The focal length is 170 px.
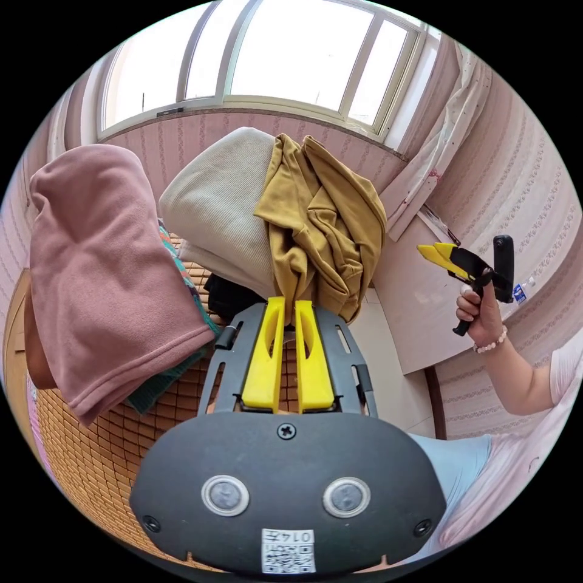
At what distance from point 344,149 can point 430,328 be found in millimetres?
1282

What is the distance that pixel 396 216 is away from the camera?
42.30 inches

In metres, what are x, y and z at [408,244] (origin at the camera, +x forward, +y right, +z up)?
(1.110, 0.868, 0.397)

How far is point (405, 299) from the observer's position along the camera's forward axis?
1.15 m

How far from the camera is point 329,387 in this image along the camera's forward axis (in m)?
0.07

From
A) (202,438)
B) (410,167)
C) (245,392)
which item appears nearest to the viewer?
(202,438)

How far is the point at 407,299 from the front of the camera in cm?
113.9

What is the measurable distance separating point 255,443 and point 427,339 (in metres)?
1.32

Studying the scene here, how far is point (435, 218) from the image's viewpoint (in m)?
0.89

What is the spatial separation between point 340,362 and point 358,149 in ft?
4.10

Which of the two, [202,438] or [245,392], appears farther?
[245,392]

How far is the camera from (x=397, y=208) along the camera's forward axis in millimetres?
1052

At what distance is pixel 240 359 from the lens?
7.5cm

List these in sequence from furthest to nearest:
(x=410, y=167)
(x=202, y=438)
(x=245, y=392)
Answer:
(x=410, y=167)
(x=245, y=392)
(x=202, y=438)

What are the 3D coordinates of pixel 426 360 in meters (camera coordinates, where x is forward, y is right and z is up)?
(0.930, 0.913, -0.446)

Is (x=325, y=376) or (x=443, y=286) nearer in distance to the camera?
(x=325, y=376)

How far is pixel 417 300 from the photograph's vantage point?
105.0cm

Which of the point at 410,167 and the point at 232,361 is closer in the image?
the point at 232,361

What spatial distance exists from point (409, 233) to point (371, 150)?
0.66 meters

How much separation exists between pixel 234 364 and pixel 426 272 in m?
1.31

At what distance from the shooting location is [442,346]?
82.7cm

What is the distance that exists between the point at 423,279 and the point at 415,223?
425 millimetres

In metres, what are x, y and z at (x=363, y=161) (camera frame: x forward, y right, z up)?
(0.872, 0.452, 0.891)
